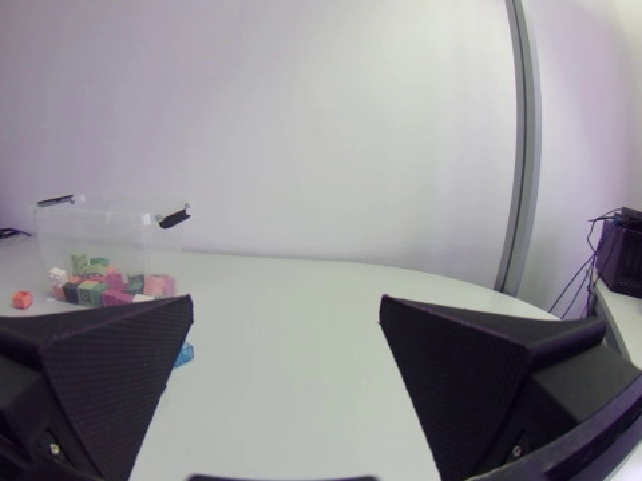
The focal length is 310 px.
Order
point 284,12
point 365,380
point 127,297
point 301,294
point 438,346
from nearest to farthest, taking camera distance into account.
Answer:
1. point 438,346
2. point 365,380
3. point 127,297
4. point 301,294
5. point 284,12

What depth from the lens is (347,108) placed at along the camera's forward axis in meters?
0.74

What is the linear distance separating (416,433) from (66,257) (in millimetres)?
562

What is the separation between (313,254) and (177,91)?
586mm

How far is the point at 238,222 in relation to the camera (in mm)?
788

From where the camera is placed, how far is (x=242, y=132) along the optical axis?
729 mm

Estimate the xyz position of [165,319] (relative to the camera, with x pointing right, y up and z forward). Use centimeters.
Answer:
(-4.4, -2.4, 7.8)

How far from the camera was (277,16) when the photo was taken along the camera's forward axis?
65.0 centimetres

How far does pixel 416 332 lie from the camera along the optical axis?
0.08 meters

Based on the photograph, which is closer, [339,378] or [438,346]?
[438,346]

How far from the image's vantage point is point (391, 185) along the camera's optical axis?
0.81 meters

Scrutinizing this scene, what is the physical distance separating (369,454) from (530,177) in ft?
2.14

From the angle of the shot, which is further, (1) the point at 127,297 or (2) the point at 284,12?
(2) the point at 284,12

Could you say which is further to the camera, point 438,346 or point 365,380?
point 365,380

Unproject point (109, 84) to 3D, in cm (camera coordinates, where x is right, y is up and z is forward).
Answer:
(-60.4, 45.0, 63.6)

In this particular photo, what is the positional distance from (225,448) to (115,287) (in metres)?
0.31

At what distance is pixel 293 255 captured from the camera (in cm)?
82.8

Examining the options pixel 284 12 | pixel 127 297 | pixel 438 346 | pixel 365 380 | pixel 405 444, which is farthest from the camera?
pixel 284 12

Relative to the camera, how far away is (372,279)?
2.302 feet

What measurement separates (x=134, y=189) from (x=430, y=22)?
1001 millimetres

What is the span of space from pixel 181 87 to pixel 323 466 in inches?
33.49

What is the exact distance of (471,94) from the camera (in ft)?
2.50

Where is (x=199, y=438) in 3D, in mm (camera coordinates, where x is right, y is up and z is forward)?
(-110, -195, 231)
